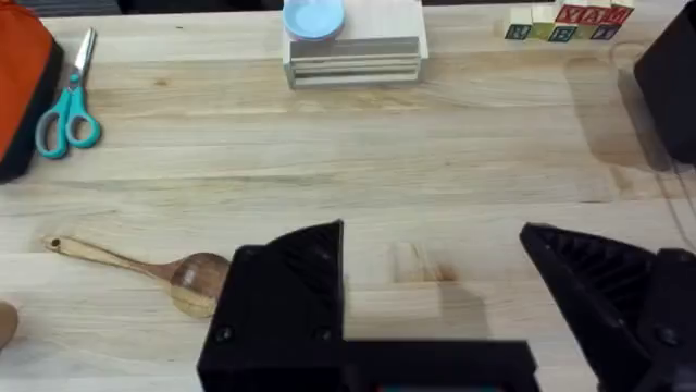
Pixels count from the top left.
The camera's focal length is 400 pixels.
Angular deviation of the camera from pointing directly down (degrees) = 21 deg
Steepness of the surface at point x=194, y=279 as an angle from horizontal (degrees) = 6 deg
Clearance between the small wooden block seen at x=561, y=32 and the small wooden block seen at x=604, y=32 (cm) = 3.0 cm
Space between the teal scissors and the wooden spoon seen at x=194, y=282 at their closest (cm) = 10.8 cm
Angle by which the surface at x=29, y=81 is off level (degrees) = 62 deg
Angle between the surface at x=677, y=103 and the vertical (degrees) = 5 deg
